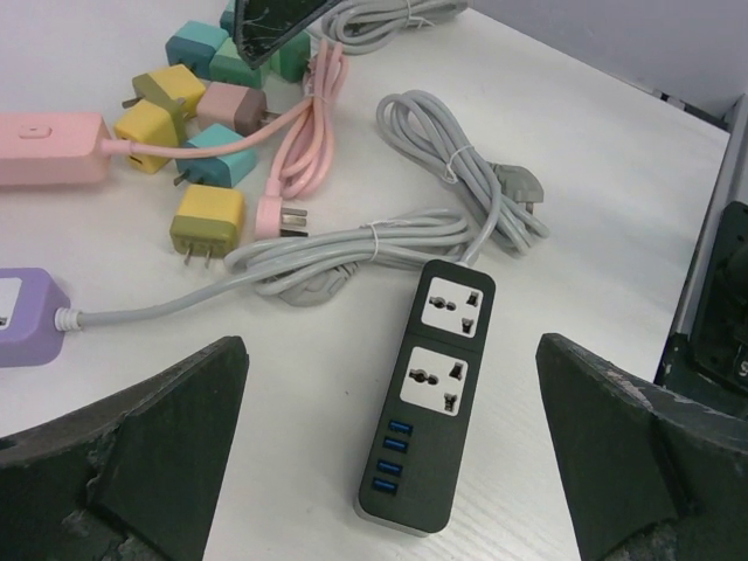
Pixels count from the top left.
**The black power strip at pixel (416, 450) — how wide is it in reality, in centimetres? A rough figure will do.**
The width across the black power strip at pixel (416, 450) works out to 5 centimetres.

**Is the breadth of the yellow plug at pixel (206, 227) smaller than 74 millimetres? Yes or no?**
yes

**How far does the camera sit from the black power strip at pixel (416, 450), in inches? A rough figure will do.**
Relative to the camera, the black power strip at pixel (416, 450) sits at a depth of 11 inches.

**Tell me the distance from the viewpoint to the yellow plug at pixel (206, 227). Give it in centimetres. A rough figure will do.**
The estimated depth of the yellow plug at pixel (206, 227) from the camera is 33 centimetres.

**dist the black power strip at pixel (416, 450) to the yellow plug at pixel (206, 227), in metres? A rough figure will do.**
Measured in 3D, the distance from the black power strip at pixel (416, 450) to the yellow plug at pixel (206, 227) is 0.20 metres.

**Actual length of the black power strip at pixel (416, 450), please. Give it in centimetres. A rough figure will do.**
End to end, the black power strip at pixel (416, 450) spans about 16 centimetres.

